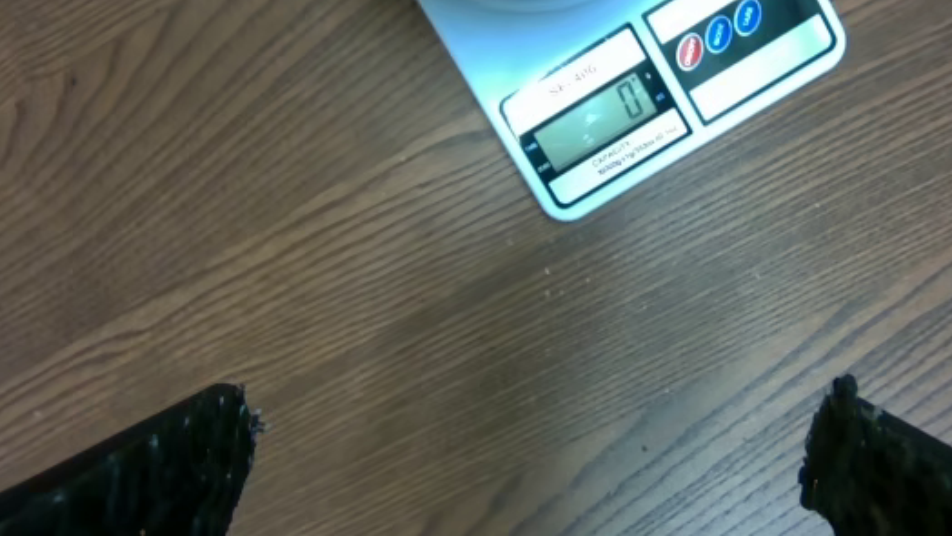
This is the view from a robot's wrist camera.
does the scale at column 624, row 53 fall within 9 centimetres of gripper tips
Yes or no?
No.
